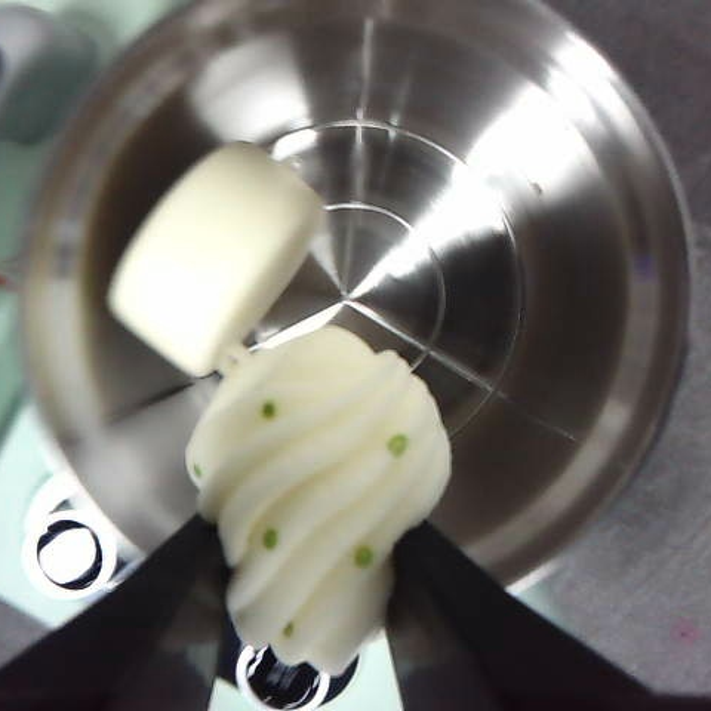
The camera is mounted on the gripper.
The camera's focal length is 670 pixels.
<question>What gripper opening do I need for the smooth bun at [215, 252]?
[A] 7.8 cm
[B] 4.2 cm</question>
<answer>[B]</answer>
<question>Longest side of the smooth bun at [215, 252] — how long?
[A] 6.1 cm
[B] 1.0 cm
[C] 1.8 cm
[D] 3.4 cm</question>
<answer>[A]</answer>
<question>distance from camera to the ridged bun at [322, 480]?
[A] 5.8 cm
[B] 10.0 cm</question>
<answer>[B]</answer>
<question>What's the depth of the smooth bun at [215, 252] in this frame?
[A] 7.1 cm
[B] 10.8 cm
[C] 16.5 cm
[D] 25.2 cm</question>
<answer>[C]</answer>
